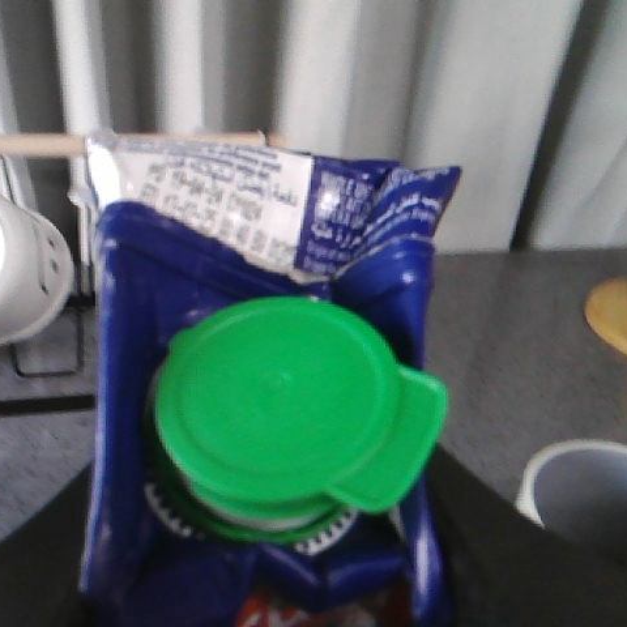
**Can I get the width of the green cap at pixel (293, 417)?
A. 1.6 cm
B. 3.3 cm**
B.

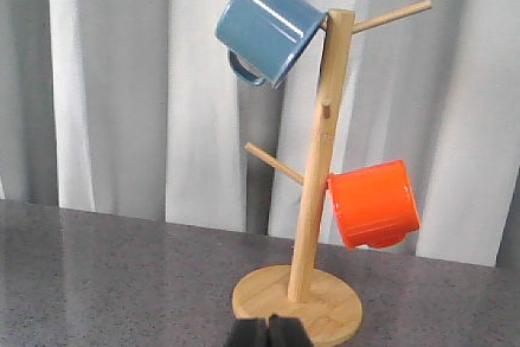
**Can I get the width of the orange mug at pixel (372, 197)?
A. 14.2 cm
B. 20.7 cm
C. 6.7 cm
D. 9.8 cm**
C.

